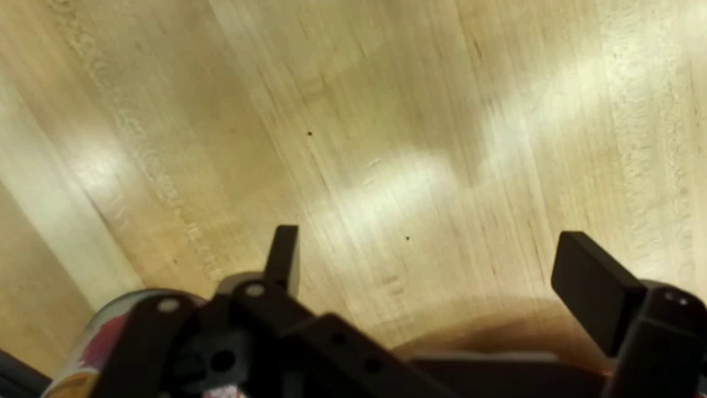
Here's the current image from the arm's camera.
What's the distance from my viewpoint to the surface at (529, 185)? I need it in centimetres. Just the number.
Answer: 20.0
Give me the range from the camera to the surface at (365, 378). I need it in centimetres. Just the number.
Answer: 8.2
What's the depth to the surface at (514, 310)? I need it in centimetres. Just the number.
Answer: 22.6
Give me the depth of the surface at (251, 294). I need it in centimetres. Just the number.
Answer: 11.4
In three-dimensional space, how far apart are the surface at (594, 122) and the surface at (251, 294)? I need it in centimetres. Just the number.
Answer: 15.4
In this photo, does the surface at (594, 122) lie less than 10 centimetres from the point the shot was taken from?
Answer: no
